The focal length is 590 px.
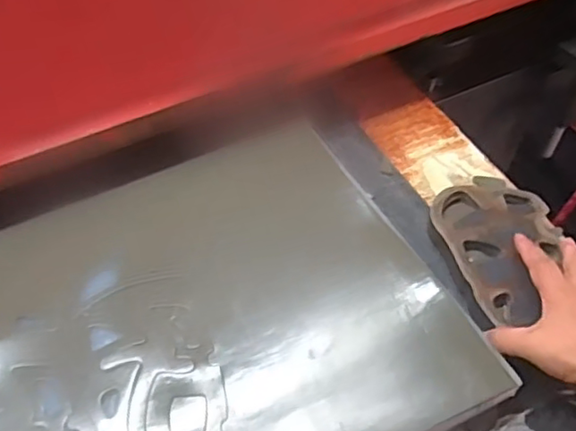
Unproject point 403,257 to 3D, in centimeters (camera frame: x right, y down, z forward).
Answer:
(10.4, 3.9, 54.3)

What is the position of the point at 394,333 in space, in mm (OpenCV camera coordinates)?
(86, 96, 488)

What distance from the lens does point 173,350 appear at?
481 mm

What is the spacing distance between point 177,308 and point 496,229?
316mm

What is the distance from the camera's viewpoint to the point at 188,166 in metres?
0.617

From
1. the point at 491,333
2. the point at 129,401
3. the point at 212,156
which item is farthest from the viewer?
the point at 212,156

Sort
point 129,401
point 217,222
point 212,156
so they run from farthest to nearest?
point 212,156, point 217,222, point 129,401

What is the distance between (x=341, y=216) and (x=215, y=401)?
0.699 ft

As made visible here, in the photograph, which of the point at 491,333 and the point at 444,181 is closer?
the point at 491,333

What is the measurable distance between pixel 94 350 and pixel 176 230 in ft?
0.462

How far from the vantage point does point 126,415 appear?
0.446 metres

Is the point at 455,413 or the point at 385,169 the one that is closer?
the point at 455,413

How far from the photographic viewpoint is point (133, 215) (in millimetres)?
564

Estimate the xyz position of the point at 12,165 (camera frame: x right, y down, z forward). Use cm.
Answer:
(-25.4, -4.6, 52.3)

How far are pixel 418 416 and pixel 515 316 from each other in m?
0.141

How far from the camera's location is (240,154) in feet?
2.079

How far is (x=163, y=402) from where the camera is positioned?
1.485 feet

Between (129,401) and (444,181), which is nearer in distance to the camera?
(129,401)

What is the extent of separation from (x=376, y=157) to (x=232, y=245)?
0.688ft

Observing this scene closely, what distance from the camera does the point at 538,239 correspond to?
22.92 inches

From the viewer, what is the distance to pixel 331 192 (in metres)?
0.593

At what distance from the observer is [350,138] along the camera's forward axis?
66.7cm

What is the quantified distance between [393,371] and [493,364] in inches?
3.19
